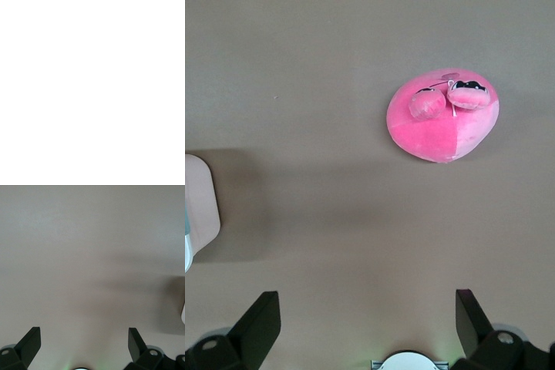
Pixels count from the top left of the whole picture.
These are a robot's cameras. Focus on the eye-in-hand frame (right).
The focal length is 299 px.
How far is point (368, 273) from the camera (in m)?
0.664
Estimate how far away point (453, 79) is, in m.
0.445
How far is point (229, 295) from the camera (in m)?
0.702
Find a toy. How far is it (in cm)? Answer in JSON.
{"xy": [443, 119], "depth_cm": 43.9}
